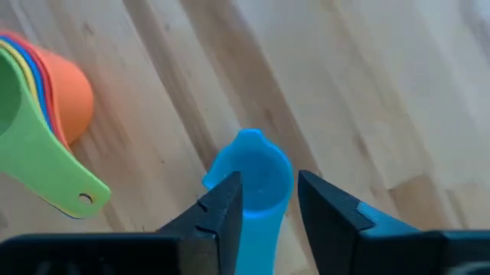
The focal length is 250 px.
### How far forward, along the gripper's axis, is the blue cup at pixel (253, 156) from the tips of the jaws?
Still 75 mm.

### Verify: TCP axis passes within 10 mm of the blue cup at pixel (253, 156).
No

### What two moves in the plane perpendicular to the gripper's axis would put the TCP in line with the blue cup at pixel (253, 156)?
It's 8 mm to the left and 23 mm down.

